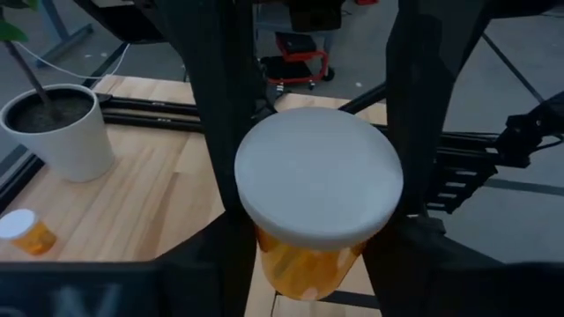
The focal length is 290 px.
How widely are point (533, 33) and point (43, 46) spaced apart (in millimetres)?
5030

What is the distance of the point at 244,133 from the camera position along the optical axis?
8.8 centimetres

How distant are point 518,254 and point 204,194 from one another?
1594mm

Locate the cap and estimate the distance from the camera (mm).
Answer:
(251,207), 71 mm

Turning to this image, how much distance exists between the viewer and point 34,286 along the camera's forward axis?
1.31 inches

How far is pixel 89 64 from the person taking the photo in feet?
7.596

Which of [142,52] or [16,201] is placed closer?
[16,201]

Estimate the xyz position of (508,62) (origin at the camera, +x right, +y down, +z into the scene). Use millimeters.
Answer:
(2139, -943, 2682)

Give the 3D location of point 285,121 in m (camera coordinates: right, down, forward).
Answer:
(0.001, -0.013, 0.089)

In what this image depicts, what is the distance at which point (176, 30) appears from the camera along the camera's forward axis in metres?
0.084

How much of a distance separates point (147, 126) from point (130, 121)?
38 millimetres

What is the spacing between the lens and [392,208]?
0.071 metres

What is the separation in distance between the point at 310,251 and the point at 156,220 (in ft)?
1.572

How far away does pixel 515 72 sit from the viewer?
2.505 m

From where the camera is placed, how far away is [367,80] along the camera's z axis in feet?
7.752

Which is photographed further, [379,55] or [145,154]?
[379,55]

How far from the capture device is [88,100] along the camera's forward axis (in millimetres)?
494
